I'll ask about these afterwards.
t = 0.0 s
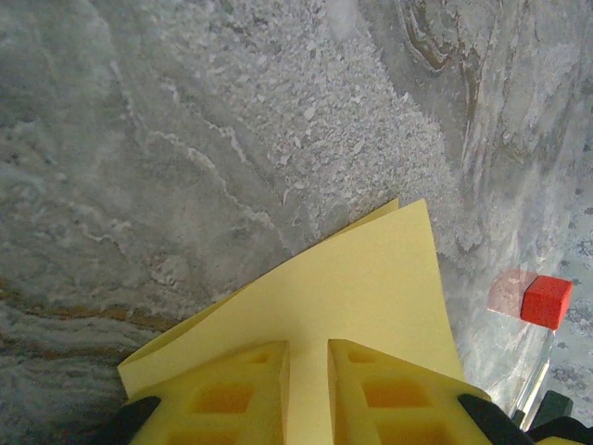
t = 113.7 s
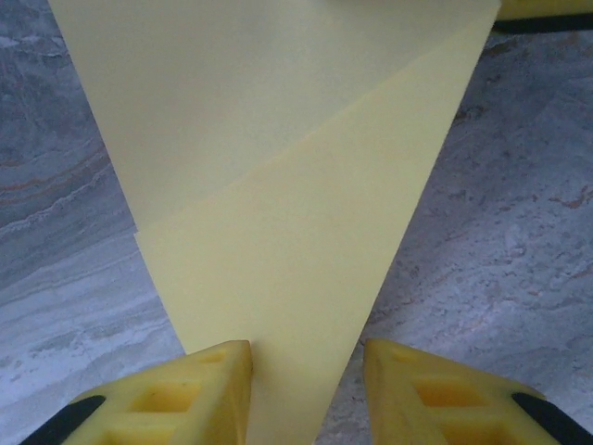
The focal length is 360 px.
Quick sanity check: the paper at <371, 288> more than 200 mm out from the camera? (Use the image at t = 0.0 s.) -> no
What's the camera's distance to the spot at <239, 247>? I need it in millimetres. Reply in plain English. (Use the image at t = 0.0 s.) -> Roughly 80 mm from the viewpoint.
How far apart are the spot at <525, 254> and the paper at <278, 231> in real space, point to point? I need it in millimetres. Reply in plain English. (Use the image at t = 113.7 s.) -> It's about 74 mm.
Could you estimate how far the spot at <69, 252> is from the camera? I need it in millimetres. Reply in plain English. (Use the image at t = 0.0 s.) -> About 56 mm from the camera.
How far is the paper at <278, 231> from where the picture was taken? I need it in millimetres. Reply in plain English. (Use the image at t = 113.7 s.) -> Roughly 95 mm.
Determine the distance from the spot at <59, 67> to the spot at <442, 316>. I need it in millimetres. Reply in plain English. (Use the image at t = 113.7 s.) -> Roughly 137 mm.
